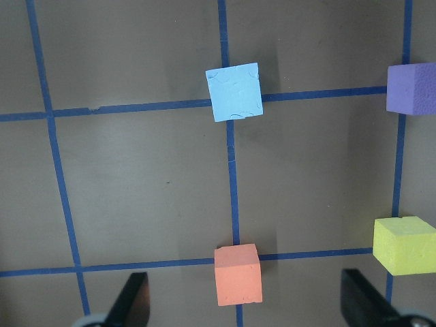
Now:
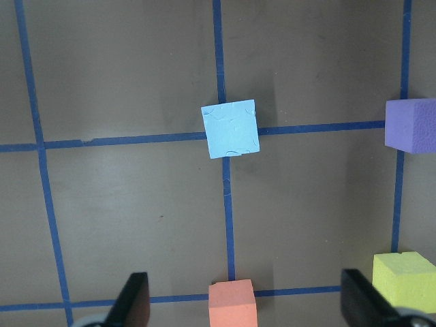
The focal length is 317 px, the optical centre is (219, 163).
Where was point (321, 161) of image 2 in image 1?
[323, 127]
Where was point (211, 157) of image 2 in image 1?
[216, 120]
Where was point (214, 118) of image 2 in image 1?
[218, 82]
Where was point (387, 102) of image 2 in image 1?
[389, 68]
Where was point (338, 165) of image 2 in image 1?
[340, 131]
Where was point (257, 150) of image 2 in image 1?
[261, 113]
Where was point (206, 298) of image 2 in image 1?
[212, 262]
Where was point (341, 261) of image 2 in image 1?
[343, 227]
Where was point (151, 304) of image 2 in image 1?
[159, 268]
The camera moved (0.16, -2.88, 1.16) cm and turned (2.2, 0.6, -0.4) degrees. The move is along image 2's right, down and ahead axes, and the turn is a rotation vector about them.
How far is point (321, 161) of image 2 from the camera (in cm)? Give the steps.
In image 1: (323, 127)
Lens distortion: small
Without the rotation = (323, 127) rotated by (-2.2, -0.6, 0.4) degrees = (319, 140)
Disparity in y = 140 - 161 = -21 px
Pixels from centre = 140 - 163 = -23 px
Depth = (focal length * move down - pixels from centre * move ahead) / disparity = (317 * (-2.88) - (-23) * 1.16) / (-21) = (-912.96 - (-26.68)) / (-21) = -886.28 / (-21) = 42.2 cm
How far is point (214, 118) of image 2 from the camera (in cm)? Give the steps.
In image 1: (218, 82)
Lens distortion: small
Without the rotation = (218, 82) rotated by (-2.2, -0.6, 0.4) degrees = (215, 95)
Disparity in y = 95 - 118 = -23 px
Pixels from centre = 95 - 163 = -68 px
Depth = (focal length * move down - pixels from centre * move ahead) / disparity = (317 * (-2.88) - (-68) * 1.16) / (-23) = (-912.96 - (-78.88)) / (-23) = -834.08 / (-23) = 36.3 cm
